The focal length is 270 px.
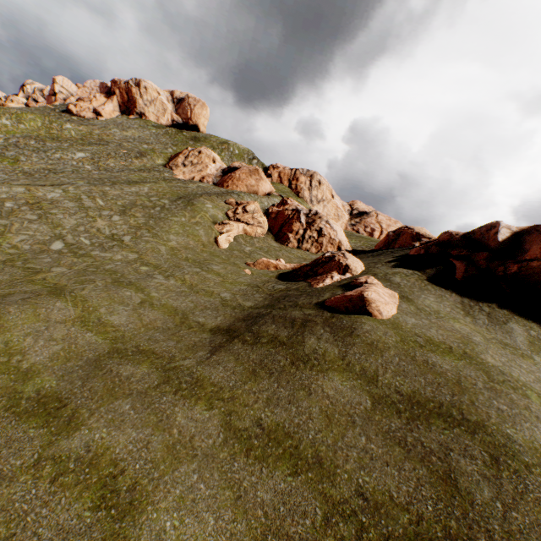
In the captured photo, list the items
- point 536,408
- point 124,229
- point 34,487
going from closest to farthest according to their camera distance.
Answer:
point 34,487
point 536,408
point 124,229

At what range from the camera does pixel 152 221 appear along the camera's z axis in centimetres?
2675

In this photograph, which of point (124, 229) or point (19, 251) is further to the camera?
point (124, 229)

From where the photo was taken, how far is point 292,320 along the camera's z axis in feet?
41.5

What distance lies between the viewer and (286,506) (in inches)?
246

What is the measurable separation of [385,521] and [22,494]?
7.95m

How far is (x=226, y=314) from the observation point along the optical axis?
14.7 metres

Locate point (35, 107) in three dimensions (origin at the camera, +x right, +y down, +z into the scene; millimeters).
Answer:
(-60378, -41733, 69375)

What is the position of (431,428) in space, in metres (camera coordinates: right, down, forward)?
(4.70, 4.60, 7.89)

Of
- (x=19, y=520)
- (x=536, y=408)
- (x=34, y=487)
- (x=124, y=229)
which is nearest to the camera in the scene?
(x=19, y=520)

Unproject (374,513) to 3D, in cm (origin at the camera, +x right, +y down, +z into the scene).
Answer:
(236, 553, 616)

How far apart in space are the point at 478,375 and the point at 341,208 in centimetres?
5914

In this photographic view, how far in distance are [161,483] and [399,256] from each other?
823 inches

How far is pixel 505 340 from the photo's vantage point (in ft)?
42.0

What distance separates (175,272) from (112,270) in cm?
396

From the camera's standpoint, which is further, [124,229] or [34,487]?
[124,229]

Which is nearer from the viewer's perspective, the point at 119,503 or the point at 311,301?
the point at 119,503

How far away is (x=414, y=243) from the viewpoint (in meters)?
27.3

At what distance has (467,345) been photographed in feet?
37.1

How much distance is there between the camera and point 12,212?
845 inches

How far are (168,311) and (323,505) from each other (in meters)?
10.8

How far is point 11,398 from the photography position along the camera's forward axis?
7984 mm

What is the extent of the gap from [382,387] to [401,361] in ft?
5.06
